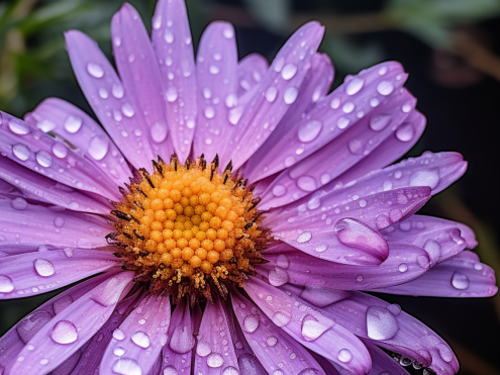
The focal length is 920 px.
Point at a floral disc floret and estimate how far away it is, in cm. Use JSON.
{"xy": [190, 227], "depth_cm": 9.1}
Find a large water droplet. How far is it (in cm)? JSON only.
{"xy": [253, 374], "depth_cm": 8.2}
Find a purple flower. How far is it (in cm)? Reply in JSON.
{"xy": [204, 259], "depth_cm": 8.9}
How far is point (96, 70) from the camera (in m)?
0.091
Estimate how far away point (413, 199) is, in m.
0.080
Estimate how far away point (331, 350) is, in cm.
7.8
